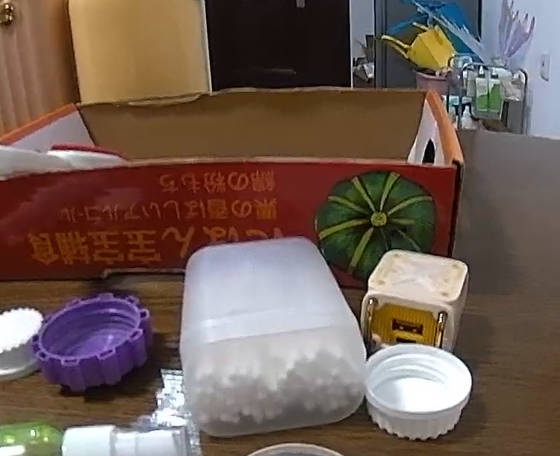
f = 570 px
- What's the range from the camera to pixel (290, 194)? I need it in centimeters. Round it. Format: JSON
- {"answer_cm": 28}
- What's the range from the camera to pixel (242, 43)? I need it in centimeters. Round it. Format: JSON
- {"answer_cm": 458}
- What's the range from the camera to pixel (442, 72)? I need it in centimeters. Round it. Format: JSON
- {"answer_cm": 250}
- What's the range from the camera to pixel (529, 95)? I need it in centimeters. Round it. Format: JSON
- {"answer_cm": 191}
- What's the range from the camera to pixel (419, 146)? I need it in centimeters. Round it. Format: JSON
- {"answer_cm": 45}
